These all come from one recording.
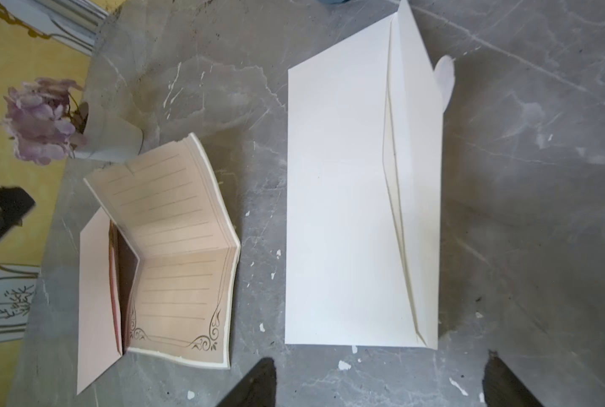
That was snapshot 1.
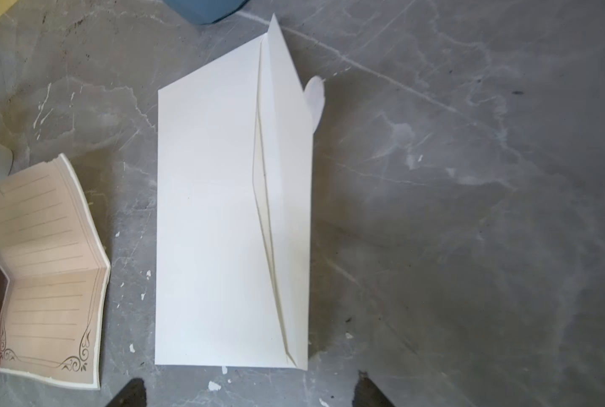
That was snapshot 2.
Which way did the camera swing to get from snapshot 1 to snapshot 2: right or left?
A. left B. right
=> B
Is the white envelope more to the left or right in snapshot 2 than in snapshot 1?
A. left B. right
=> A
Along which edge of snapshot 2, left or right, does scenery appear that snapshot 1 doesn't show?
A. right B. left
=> A
